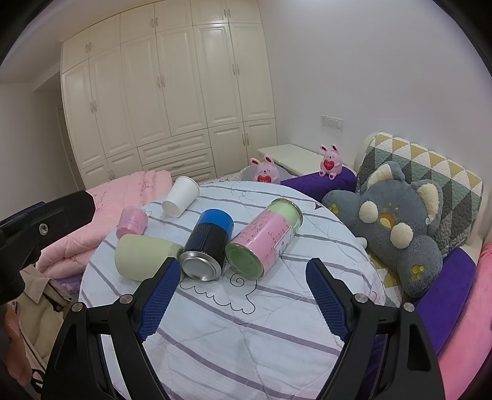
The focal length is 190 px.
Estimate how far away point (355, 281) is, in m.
0.226
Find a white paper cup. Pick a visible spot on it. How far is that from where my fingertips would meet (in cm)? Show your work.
Where the fingertips would meet: at (244, 263), depth ≈ 12.9 cm
White paper cup: at (185, 190), depth ≈ 43.4 cm
Forward = object depth − fingertip depth = 43.4 − 12.9 = 30.5 cm
Right of the fingertips ≈ -13.6 cm
Down from the fingertips ≈ -8.3 cm
Total distance = √(forward² + right² + down²) = √(30.5² + (-13.6)² + (-8.3)²) = 34.4 cm
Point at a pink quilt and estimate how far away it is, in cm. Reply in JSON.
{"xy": [108, 195], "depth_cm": 108.1}
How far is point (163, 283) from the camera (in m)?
0.088
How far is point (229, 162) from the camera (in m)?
2.100
